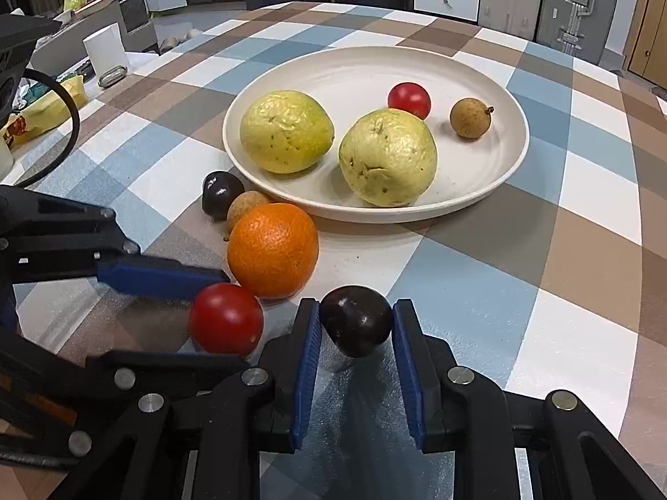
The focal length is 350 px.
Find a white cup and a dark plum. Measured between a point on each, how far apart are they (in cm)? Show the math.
White cup: at (106, 49), depth ≈ 58.0 cm
Dark plum: at (356, 322), depth ≈ 11.8 cm
Difference in the image plane ≈ 74.8 cm
Depth difference = 58.0 − 11.8 = 46.2 cm
Distance = √(difference in the image plane² + depth difference²) = √(74.8² + 46.2²) = 87.9 cm
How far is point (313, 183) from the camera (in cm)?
21.0
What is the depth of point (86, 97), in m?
0.573
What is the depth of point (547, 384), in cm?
13.0
